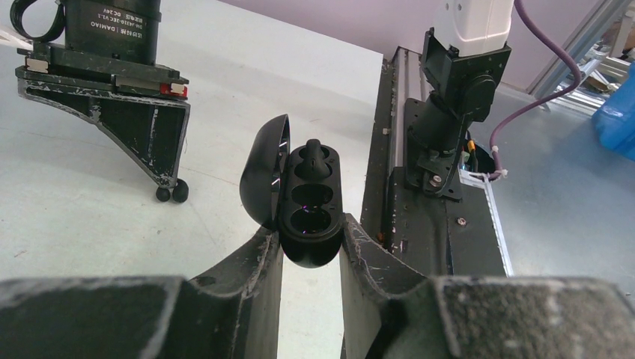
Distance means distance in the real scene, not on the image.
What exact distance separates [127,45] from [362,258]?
9.07 inches

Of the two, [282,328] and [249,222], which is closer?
[282,328]

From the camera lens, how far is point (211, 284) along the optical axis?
0.07 metres

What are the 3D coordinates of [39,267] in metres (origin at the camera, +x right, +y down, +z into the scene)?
(-0.199, 0.062, 0.227)

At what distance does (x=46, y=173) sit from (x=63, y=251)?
8.6 cm

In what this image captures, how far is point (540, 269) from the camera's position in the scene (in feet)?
1.10

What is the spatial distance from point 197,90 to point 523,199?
444mm

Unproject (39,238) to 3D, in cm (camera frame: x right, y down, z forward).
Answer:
(-21.1, 4.4, 24.0)

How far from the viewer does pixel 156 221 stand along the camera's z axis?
273 mm

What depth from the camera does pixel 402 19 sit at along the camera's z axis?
2.058 ft

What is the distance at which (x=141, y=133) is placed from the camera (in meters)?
0.25

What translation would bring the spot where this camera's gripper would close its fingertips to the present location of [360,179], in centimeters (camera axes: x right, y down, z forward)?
(4.9, -1.8, 22.0)

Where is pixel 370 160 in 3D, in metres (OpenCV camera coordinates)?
(0.064, -0.025, 0.410)

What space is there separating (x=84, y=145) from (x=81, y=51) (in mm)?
133

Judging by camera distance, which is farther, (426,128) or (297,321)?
(426,128)

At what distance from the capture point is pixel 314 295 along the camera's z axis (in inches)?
10.30

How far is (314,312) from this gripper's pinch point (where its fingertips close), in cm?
13.4

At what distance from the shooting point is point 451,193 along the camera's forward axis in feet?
1.23

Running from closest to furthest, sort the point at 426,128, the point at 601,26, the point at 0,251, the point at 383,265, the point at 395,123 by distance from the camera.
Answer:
the point at 383,265 → the point at 0,251 → the point at 426,128 → the point at 395,123 → the point at 601,26

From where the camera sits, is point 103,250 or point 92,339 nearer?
point 92,339

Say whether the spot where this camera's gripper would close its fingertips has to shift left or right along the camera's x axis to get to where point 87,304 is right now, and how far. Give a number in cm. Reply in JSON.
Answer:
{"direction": "left", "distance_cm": 2.1}

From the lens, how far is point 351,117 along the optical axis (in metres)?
0.45

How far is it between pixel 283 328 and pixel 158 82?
205 millimetres

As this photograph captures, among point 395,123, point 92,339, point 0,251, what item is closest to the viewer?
point 92,339

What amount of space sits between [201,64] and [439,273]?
0.41m

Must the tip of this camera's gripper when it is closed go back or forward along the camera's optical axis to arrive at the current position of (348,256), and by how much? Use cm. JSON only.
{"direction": "back", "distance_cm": 5.2}

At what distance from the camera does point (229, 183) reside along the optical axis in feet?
1.05
